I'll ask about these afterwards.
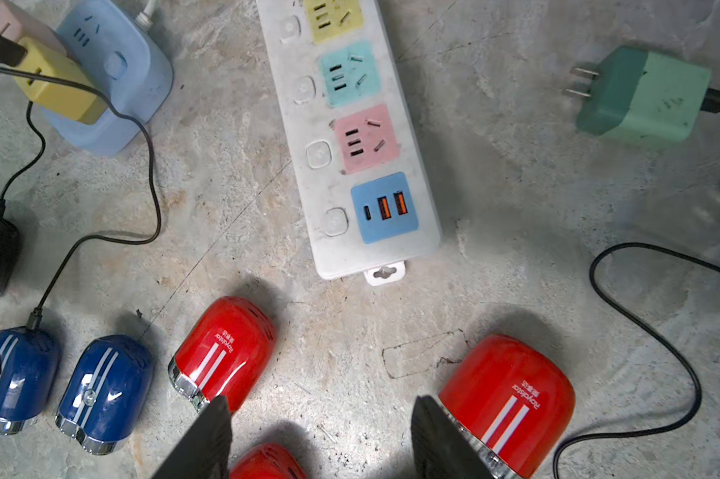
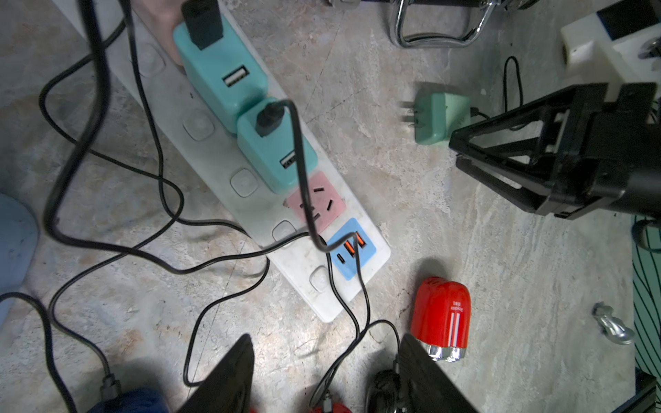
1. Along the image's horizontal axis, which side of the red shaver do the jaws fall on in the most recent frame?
left
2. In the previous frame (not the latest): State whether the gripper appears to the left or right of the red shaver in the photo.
right
